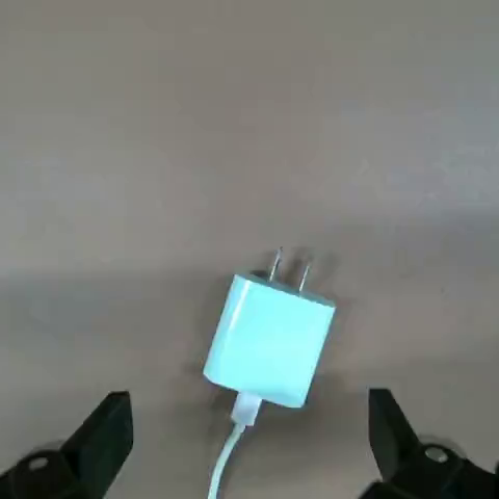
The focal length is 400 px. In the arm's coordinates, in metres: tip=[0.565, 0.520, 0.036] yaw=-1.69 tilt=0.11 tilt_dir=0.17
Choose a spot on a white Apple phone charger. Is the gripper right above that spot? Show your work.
White Apple phone charger: pixel (269, 341)
Where the gripper would land: (253, 392)
Error right in the image ~ 0.006 m
Error up in the image ~ 0.021 m
Image right, in the arm's axes = (cos(yaw), sin(yaw)) = (cos(-1.69), sin(-1.69)) = (-0.119, -0.993)
Image up, in the arm's axes = (-sin(yaw), cos(yaw)) = (0.993, -0.119)
Move = error right * image right + error up * image up = 0.006 * (-0.119, -0.993) + 0.021 * (0.993, -0.119) = (0.020, -0.008) m
New position = tip + move = (0.565, 0.520) + (0.020, -0.008) = (0.585, 0.512) m
Distance to move = sqrt(0.020**2 + (-0.008)**2) = 0.022 m
Lined up (within 0.02 m)? 0.022 >= 0.02, so no
